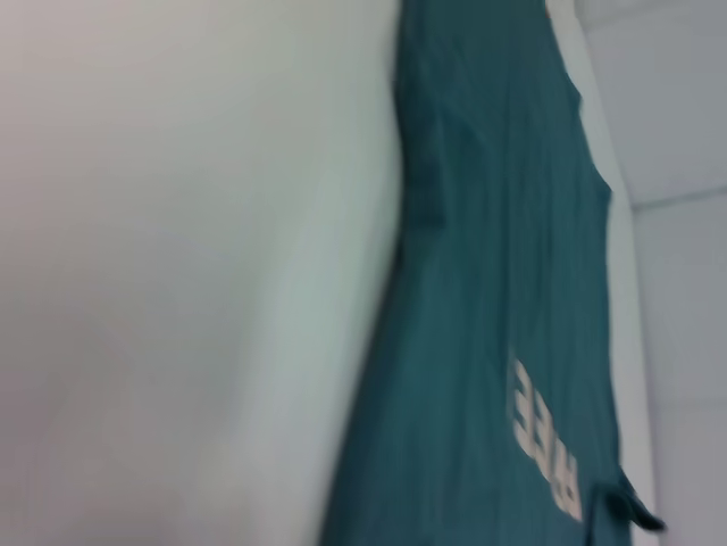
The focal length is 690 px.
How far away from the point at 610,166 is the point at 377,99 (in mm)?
837

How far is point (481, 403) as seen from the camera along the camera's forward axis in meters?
0.36

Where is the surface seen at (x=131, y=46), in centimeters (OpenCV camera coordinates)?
(-5.6, -5.7, 17.3)

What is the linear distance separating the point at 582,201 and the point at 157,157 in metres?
0.64

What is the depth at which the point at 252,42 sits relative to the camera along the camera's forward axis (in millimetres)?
223

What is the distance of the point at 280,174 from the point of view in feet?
0.74

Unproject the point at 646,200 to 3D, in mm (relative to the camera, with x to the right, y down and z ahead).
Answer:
(502, -133, 1206)

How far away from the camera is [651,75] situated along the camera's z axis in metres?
1.03

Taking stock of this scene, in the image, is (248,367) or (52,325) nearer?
(52,325)

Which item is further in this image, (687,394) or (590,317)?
(687,394)

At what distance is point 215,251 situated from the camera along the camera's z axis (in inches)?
7.48

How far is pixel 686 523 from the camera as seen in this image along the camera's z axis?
0.91 m

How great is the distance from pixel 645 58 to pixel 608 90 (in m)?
0.07

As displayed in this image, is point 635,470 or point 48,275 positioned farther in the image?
point 635,470

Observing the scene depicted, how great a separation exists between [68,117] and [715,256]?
1.14 meters

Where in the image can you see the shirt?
(490,286)

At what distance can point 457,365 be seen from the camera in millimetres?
333

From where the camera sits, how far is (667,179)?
3.818 feet
